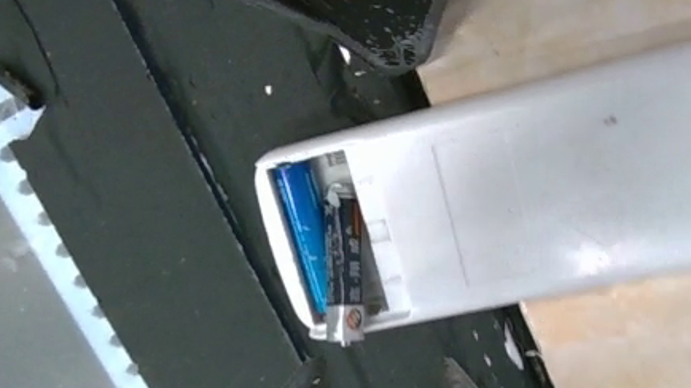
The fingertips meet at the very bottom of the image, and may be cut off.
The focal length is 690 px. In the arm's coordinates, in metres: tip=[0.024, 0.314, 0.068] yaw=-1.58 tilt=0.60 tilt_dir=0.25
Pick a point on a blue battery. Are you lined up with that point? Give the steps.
Blue battery: pixel (298, 194)
Spot straight below the gripper: (408, 310)
Offset right in the image ≈ -0.031 m
Offset up in the image ≈ 0.030 m
Image right, in the arm's axes = (cos(yaw), sin(yaw)) = (cos(-1.58), sin(-1.58)) = (-0.009, -1.000)
Image up, in the arm's axes = (-sin(yaw), cos(yaw)) = (1.000, -0.009)
Move = offset right × image right + offset up × image up = -0.031 × (-0.009, -1.000) + 0.030 × (1.000, -0.009) = (0.030, 0.031) m
Goal = tip + move = (0.024, 0.314) + (0.030, 0.031) = (0.054, 0.345) m
Length of the move = √(0.030² + 0.031²) = 0.043 m
Lined up (within 0.02 m)? 0.043 ≥ 0.02, so no
